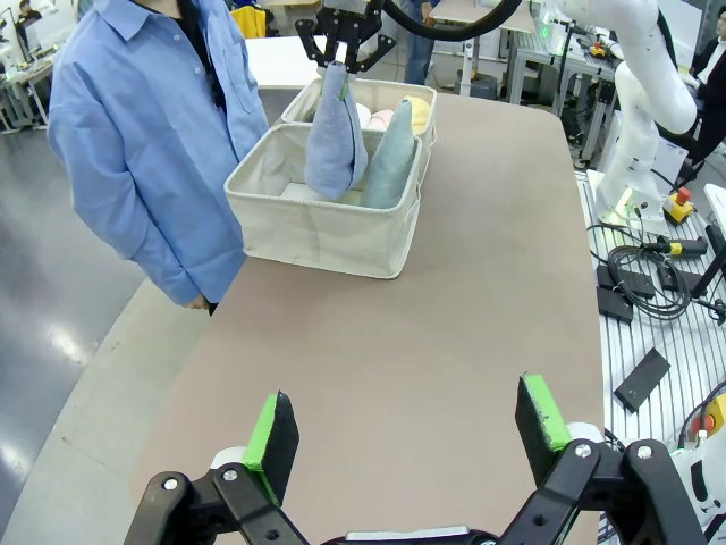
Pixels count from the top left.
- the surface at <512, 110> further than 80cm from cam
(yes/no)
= Yes.
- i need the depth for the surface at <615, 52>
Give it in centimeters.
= 180.1
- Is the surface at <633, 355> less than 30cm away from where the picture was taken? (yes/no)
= No.
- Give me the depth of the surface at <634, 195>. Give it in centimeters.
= 88.8
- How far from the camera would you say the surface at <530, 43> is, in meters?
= 1.936
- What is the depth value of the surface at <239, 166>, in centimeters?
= 64.0
